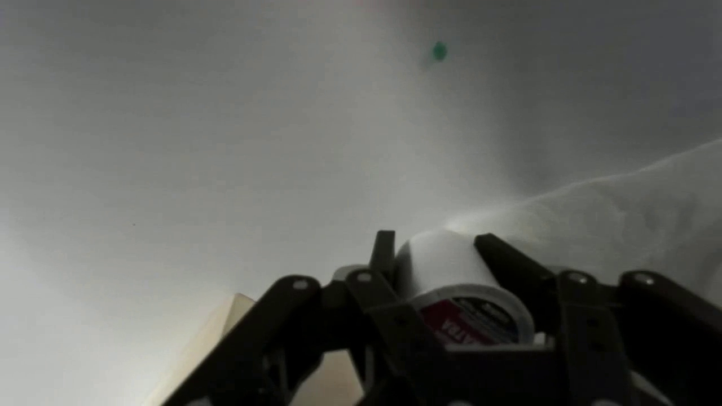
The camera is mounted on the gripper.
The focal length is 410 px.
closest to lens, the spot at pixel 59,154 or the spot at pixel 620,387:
spot at pixel 620,387
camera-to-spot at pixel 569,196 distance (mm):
193
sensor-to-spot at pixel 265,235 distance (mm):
193
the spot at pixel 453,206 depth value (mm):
193
